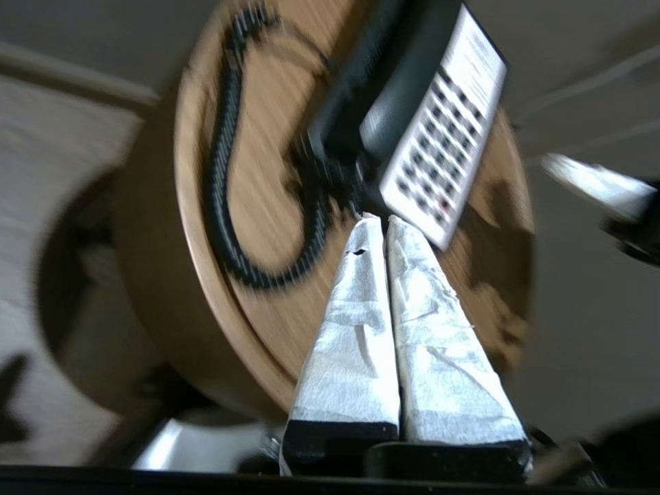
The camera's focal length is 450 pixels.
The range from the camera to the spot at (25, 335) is 83.8 centimeters.
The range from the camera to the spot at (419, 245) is 11.2 centimeters.
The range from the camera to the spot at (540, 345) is 104.0 centimeters.
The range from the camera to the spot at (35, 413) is 83.8 centimeters.
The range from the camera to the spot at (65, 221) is 89.7 centimeters.
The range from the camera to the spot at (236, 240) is 27.2 centimeters.
